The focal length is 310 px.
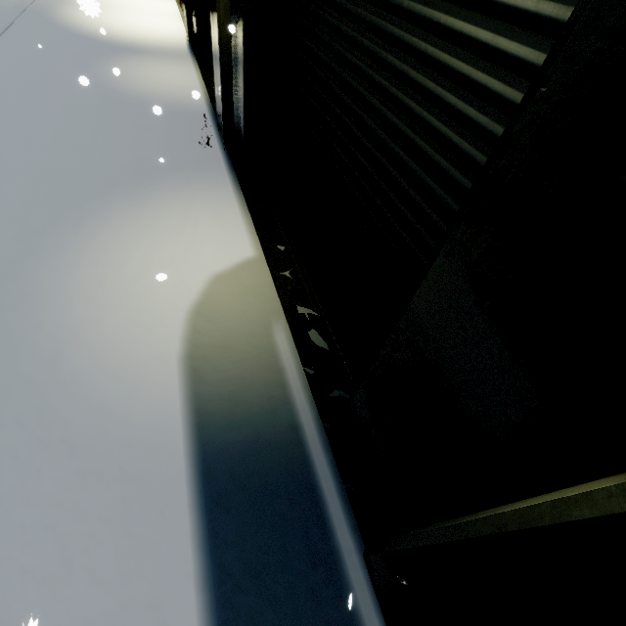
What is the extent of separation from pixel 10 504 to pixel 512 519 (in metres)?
3.26

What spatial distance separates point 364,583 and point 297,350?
2.19 metres

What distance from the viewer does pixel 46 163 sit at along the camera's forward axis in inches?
201

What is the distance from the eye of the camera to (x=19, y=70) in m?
7.25

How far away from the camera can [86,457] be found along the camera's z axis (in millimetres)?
2592

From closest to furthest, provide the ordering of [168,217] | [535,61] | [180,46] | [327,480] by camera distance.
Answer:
[535,61]
[327,480]
[168,217]
[180,46]

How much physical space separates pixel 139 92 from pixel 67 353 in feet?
24.5

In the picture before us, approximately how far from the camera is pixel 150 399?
9.73 feet

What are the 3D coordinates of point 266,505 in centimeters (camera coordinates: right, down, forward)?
(-38, 159, 259)

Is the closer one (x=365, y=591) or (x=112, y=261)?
(x=365, y=591)

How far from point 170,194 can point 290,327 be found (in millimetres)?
3163

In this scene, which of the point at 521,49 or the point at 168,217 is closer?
the point at 521,49

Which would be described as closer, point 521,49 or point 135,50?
point 521,49

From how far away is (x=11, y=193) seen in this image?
14.8 feet

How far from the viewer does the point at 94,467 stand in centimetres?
256

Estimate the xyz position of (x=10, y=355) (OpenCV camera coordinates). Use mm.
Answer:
(-2934, 412, 3033)

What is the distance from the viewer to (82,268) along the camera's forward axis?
151 inches

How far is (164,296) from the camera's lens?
12.3ft

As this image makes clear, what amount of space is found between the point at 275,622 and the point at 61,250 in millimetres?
4514

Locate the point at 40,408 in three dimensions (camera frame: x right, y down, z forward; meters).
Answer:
(-2.41, 0.84, 2.77)

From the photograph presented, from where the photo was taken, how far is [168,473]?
261 cm

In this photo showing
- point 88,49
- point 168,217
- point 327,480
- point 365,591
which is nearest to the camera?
point 365,591

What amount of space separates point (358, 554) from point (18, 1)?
1970 centimetres
